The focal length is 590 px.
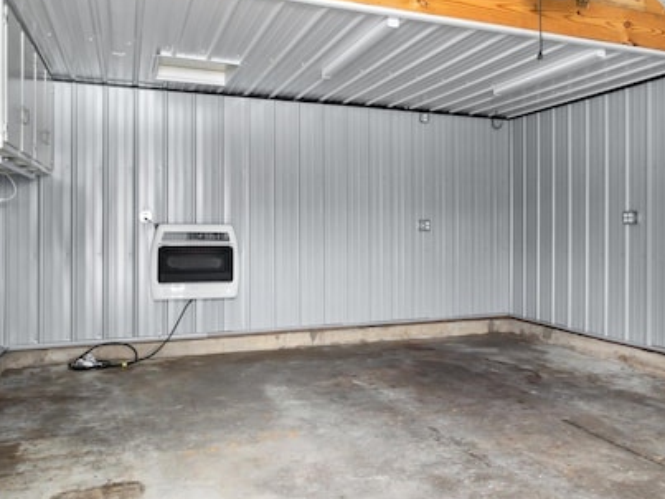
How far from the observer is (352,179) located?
7199mm

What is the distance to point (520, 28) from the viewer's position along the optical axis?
416 cm

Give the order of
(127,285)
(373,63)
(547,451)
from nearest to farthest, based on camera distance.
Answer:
(547,451) < (373,63) < (127,285)

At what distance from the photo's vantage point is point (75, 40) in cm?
487

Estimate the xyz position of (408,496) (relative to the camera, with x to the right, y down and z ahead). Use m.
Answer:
(0.39, 1.27, 2.99)

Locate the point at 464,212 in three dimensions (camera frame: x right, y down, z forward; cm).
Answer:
(179, -50, 780)

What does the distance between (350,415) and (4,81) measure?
3.11 m

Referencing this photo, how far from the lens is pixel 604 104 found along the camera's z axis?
6.17 meters

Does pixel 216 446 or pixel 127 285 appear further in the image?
pixel 127 285

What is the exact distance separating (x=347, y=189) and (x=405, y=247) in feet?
3.53

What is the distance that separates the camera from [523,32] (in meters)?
4.18

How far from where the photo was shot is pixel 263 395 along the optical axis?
4933 mm

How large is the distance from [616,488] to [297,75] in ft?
14.8

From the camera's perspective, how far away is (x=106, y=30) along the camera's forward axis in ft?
15.1

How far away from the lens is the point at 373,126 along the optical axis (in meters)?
7.30

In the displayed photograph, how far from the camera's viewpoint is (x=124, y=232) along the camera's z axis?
6357mm

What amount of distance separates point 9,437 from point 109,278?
8.03ft

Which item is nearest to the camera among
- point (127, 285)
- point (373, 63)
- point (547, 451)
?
point (547, 451)

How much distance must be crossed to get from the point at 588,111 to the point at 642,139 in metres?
0.87

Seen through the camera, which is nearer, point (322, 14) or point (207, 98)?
point (322, 14)

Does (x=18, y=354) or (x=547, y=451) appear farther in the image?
(x=18, y=354)

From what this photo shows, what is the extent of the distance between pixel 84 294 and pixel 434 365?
144 inches

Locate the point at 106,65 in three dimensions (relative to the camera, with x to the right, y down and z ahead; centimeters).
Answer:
(-206, -169, 557)
